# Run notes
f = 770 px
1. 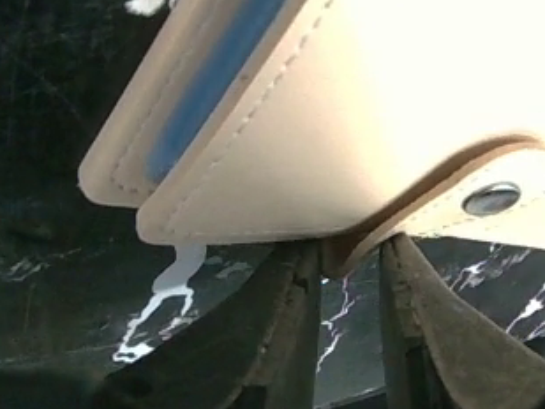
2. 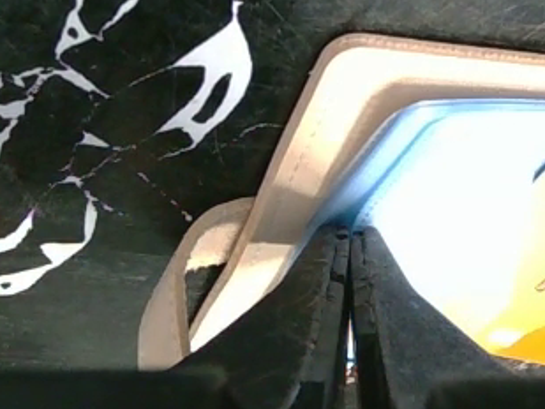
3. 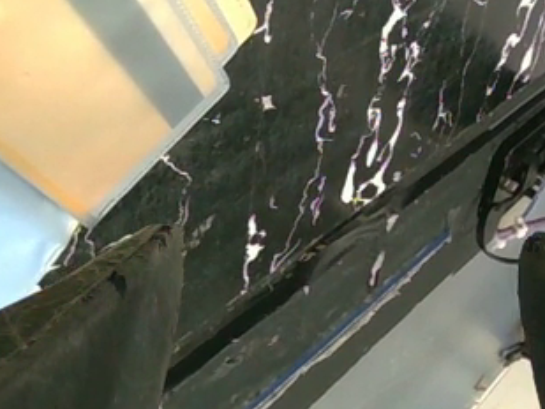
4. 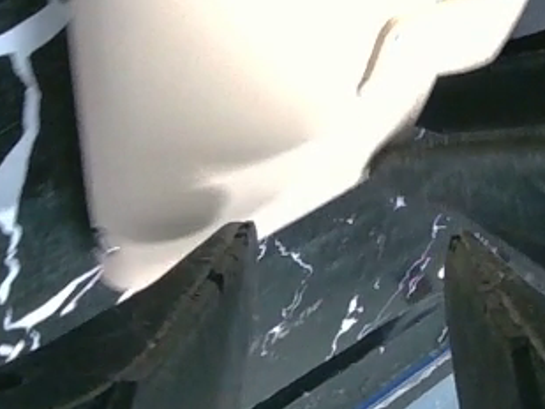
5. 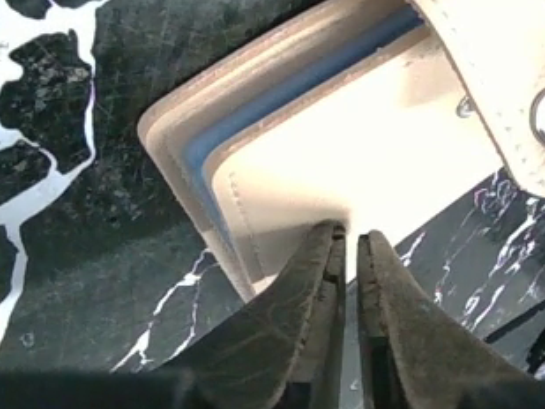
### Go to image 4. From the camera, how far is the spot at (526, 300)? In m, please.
0.100

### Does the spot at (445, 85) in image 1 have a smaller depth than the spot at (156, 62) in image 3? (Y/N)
Y

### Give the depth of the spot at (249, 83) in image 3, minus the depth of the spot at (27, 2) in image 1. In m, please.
0.170

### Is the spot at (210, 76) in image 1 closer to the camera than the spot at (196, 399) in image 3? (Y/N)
Y

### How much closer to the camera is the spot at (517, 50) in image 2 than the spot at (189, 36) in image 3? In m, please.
0.080

